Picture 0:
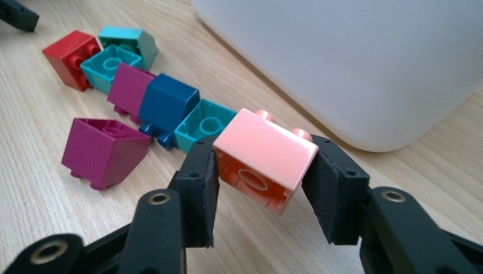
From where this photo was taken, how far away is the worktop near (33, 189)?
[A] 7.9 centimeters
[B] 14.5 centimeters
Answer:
B
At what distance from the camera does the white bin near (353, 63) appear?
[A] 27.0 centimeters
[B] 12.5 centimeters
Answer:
B
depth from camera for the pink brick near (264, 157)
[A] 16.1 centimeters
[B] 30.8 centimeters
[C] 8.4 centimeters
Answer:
C
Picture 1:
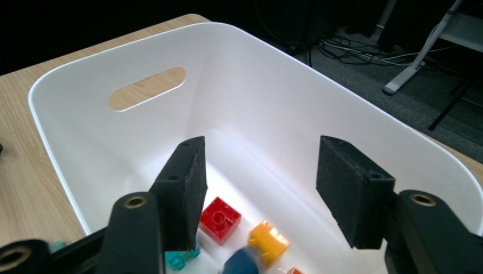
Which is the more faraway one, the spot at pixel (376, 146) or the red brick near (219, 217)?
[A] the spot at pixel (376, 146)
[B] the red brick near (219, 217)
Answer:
B
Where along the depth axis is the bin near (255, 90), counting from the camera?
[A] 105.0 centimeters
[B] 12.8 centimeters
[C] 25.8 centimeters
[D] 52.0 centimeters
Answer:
C
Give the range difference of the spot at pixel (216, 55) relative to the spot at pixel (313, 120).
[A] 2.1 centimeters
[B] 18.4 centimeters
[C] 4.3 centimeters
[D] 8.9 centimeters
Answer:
C
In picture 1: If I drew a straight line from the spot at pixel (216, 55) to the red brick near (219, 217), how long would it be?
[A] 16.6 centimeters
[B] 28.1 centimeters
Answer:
A
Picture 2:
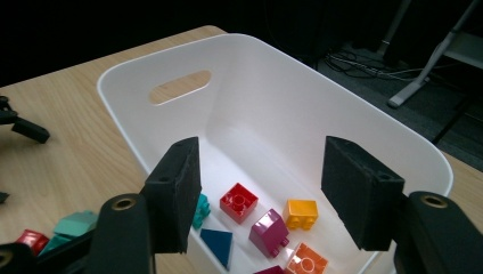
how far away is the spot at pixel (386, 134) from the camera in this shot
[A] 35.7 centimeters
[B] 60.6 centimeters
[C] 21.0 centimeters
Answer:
C
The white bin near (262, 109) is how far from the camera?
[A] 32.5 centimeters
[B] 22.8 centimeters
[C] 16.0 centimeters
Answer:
A
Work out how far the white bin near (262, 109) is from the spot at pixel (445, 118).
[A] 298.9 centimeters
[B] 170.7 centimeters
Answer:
B
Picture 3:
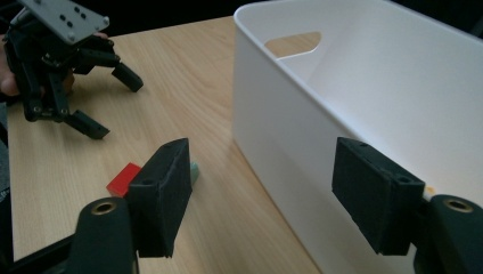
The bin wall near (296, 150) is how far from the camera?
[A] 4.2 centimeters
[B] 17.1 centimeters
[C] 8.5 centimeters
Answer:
B
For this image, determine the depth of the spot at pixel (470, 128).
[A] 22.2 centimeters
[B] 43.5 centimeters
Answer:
A
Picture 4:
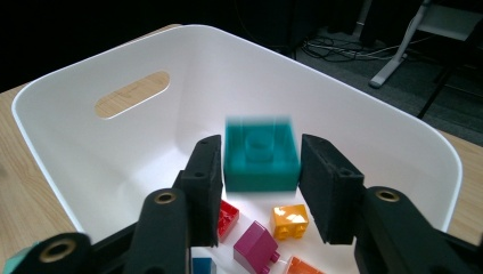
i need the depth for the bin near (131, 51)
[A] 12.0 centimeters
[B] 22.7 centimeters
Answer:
B
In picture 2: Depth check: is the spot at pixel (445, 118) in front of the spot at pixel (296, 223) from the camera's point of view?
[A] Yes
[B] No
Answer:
B
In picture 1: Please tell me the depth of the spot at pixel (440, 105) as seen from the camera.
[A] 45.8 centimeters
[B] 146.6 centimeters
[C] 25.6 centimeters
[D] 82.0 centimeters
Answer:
B
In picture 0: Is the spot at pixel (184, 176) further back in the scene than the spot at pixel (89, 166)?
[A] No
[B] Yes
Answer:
A
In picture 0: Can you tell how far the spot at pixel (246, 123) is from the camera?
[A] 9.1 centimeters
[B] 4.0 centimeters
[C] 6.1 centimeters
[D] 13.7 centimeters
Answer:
A
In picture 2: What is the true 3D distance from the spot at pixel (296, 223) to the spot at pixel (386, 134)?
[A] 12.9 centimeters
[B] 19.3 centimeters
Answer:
A
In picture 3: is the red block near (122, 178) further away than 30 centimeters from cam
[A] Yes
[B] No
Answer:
B
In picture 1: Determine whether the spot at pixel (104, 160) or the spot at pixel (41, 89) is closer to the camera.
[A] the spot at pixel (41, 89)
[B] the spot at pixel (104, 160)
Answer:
A
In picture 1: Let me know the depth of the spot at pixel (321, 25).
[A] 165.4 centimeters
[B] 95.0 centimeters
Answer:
A
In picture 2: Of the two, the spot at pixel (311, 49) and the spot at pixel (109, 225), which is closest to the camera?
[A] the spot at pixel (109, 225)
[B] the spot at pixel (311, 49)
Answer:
A
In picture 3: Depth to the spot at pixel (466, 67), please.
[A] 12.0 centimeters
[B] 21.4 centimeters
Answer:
B
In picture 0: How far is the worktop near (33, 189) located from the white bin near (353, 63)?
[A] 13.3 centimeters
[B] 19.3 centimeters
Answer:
B
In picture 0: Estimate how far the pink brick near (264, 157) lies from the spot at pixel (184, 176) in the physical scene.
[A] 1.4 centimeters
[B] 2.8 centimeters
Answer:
B
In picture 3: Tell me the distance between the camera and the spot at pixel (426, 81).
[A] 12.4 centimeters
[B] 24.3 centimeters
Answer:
B
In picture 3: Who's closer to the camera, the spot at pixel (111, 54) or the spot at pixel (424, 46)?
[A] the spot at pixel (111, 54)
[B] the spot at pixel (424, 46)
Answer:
B
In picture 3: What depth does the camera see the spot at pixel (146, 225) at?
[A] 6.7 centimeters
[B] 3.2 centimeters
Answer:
A
